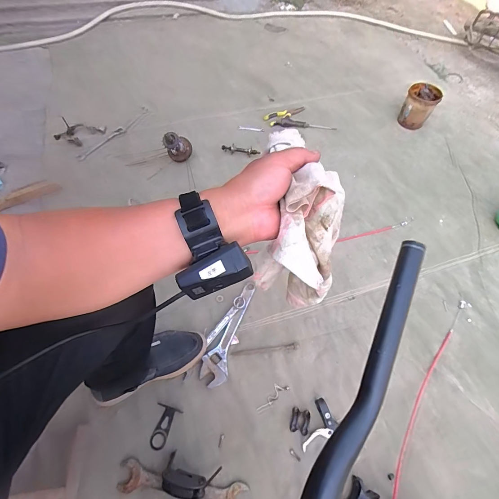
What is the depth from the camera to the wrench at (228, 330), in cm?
77.4
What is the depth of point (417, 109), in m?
1.10
